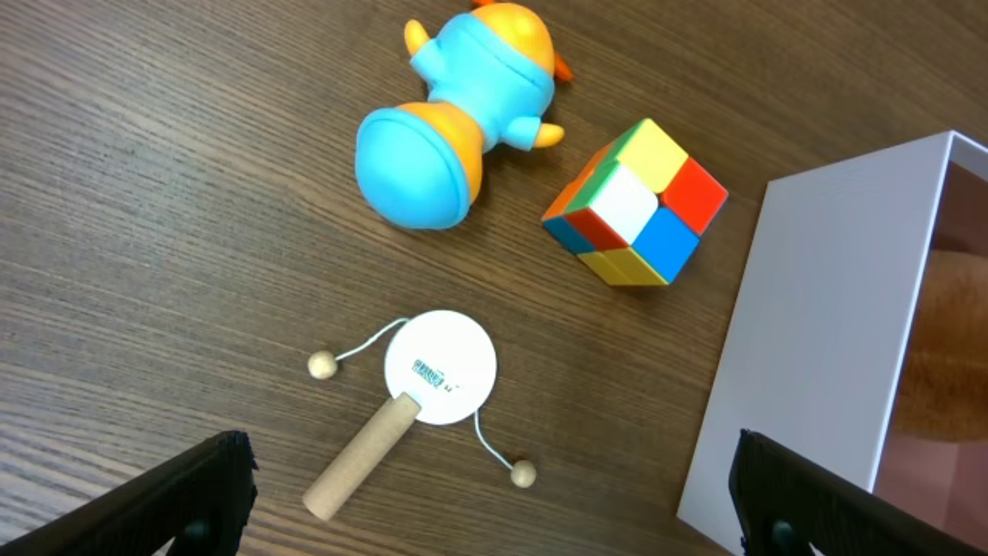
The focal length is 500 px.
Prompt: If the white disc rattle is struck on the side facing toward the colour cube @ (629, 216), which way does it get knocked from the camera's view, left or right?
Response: left

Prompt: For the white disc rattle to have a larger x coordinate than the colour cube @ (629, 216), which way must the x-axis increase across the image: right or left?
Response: left

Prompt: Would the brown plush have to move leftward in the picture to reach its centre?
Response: yes

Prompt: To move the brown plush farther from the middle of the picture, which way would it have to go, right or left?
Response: right

